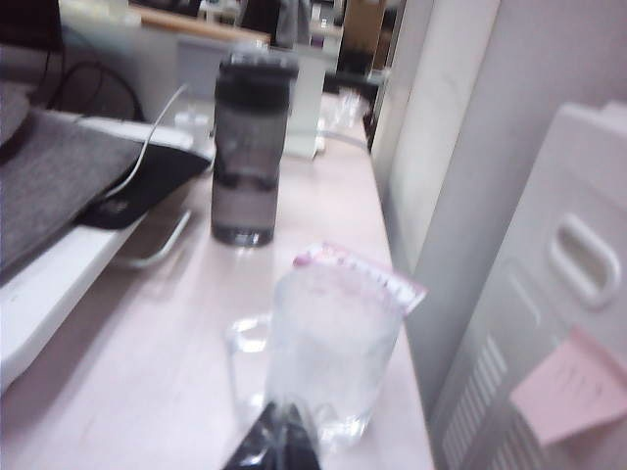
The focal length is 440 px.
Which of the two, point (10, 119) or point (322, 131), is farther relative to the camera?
point (322, 131)

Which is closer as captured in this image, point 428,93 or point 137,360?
point 137,360

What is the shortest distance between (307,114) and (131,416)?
0.55m

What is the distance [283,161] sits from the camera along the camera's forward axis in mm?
735

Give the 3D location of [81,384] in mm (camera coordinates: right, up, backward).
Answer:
(-162, -100, -302)

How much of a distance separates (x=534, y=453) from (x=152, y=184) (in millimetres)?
411

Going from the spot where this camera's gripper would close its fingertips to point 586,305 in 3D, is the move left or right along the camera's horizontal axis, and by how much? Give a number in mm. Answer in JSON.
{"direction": "right", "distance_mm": 194}

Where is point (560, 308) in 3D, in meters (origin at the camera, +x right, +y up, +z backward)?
(0.182, -0.055, -0.341)

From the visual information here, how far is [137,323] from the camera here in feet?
1.18

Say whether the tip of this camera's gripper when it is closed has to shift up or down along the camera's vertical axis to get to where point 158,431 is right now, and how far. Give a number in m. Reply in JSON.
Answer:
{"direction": "down", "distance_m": 0.084}

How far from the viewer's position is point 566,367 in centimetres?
31.2

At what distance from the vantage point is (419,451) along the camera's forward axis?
294 millimetres

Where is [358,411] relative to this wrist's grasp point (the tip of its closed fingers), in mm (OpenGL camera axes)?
(31, -68, -173)

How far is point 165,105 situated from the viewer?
72.4cm

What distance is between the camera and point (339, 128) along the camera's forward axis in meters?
0.94

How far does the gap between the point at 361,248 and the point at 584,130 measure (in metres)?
0.25

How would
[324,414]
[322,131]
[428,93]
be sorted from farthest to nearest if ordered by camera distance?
[322,131], [428,93], [324,414]

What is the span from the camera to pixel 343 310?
27.4cm

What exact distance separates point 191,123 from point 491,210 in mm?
410

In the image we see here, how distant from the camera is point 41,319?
10.56 inches

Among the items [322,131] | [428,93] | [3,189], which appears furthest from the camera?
[322,131]

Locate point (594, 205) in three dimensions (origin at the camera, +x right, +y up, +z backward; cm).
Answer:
(19.3, 2.2, -31.7)

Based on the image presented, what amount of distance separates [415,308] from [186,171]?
30.9cm

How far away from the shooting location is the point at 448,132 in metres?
0.47

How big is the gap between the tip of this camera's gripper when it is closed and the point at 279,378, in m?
0.17

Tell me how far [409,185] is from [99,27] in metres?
0.52

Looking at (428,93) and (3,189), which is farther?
(428,93)
